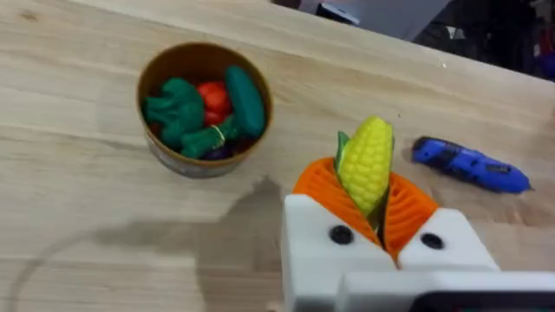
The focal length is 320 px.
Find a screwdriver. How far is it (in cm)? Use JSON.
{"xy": [469, 163], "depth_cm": 48.7}
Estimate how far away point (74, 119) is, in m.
0.377
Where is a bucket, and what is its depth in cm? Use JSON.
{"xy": [205, 109], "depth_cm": 34.2}
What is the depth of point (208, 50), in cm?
35.1
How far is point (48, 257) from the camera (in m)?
0.330
